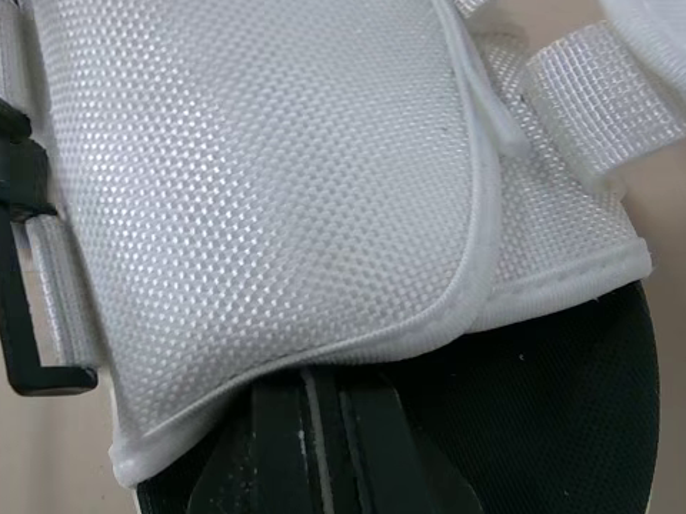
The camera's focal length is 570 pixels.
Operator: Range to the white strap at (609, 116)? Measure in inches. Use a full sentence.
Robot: Measured from the camera, the white strap at (609, 116) is 3.7 in away.
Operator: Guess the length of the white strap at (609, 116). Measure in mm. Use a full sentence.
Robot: End to end, the white strap at (609, 116) spans about 24 mm.
